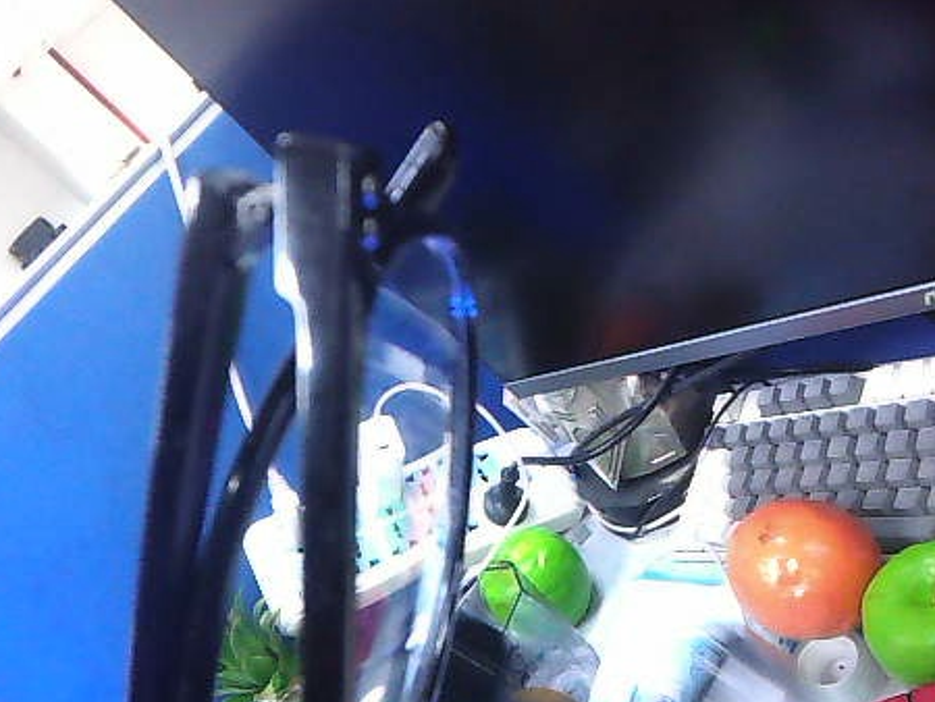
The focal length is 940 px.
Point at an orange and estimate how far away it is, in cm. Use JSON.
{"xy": [805, 557], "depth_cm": 48.9}
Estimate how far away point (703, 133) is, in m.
0.405
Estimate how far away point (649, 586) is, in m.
0.626
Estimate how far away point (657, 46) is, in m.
0.381
